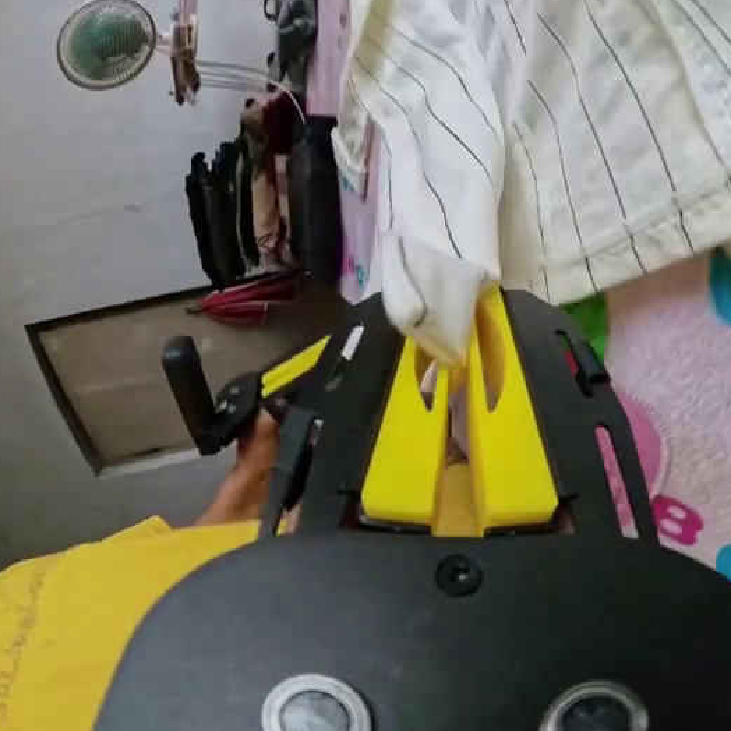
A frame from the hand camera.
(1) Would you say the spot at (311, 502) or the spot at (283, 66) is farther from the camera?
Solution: the spot at (283, 66)
